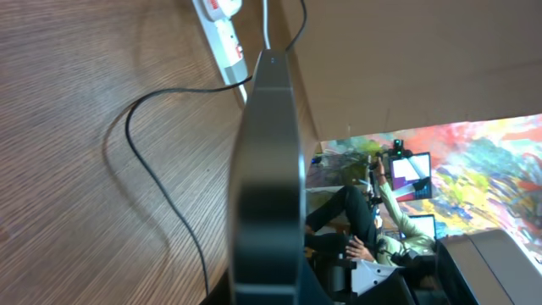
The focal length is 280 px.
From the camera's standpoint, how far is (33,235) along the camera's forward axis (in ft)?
0.677

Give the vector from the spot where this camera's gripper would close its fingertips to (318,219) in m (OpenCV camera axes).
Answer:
(0.324, 0.416, 1.790)

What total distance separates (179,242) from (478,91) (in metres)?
0.816

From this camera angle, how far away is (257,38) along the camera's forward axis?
591 millimetres

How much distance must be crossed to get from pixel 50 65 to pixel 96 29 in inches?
2.50

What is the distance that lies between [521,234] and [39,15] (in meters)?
3.346

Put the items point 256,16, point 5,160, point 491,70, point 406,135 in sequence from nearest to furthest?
1. point 5,160
2. point 256,16
3. point 491,70
4. point 406,135

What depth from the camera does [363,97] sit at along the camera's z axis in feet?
2.682

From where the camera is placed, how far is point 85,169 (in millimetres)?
245

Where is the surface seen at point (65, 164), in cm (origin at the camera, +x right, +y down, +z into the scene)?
(-17.5, 1.0, 23.1)

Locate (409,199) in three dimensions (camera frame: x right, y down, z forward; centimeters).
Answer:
(126.9, 42.5, 251.8)

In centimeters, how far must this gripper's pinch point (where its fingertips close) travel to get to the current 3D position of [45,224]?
21.5

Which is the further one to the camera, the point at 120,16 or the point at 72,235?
the point at 120,16

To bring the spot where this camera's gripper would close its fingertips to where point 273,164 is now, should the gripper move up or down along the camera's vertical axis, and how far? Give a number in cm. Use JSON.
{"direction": "up", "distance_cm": 3.1}

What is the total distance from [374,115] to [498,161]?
6.598 ft

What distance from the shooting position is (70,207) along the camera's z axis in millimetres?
231

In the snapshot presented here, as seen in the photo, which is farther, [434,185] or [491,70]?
[434,185]

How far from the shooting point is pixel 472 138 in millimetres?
2146

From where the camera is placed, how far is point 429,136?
88.12 inches

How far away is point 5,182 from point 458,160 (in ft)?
8.875

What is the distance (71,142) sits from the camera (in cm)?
23.6

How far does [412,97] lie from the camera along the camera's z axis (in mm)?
779

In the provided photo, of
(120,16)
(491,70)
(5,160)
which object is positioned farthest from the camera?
(491,70)

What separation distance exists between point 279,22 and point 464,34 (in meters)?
0.456

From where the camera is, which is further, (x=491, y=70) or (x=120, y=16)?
(x=491, y=70)

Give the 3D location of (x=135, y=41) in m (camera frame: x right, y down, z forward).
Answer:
(-0.153, -0.125, 0.306)

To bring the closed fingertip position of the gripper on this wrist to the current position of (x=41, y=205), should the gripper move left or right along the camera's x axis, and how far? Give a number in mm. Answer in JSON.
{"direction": "left", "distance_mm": 179}
